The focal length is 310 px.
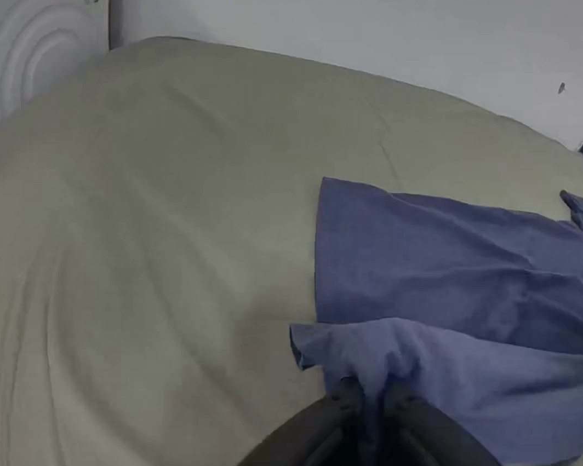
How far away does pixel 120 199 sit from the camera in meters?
0.314

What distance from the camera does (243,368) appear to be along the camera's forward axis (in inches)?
8.09

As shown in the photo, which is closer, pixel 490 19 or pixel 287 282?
pixel 287 282

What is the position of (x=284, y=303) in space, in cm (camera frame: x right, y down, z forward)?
(-0.7, 5.5, 24.5)

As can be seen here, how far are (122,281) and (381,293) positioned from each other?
0.224 m

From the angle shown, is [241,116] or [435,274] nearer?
[435,274]

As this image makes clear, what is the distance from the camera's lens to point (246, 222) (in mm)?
306

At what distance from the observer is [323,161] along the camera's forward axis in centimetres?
40.1

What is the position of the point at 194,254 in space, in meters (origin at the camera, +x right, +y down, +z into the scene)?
(-0.087, 0.018, 0.273)

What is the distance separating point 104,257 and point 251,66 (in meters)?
0.608

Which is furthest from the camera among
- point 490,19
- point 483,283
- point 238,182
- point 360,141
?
point 490,19

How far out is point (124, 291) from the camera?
24.0cm

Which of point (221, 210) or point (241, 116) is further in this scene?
point (241, 116)

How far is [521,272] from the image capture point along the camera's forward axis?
0.857 feet

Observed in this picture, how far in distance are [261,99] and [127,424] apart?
1.698ft

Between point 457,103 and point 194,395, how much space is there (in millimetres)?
918

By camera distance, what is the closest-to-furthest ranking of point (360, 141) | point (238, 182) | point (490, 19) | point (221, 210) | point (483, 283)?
point (483, 283), point (221, 210), point (238, 182), point (360, 141), point (490, 19)

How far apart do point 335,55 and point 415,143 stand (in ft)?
1.875

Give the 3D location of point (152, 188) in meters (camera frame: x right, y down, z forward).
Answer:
(-0.158, -0.049, 0.331)

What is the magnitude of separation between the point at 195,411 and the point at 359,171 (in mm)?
328

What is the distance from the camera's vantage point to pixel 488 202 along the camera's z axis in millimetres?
386

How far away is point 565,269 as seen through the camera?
274mm

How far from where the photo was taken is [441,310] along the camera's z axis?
236 millimetres
